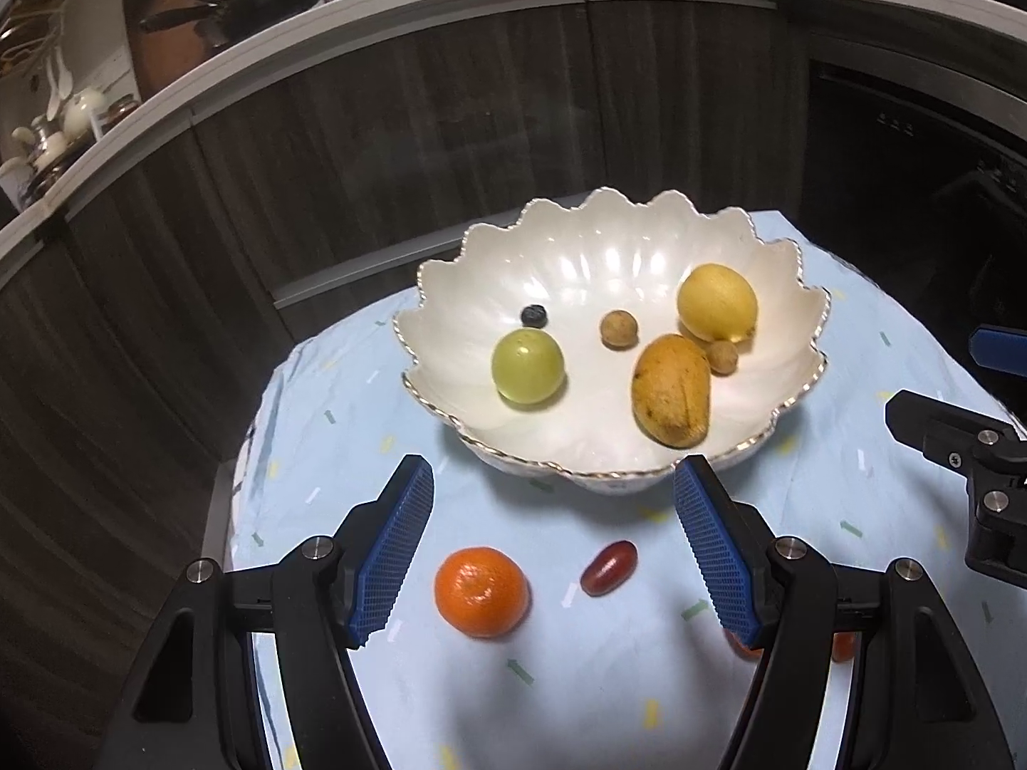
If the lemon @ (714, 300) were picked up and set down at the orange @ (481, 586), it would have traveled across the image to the left.
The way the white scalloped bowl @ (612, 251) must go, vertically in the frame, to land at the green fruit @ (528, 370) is down.
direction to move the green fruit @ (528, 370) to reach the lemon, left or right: right
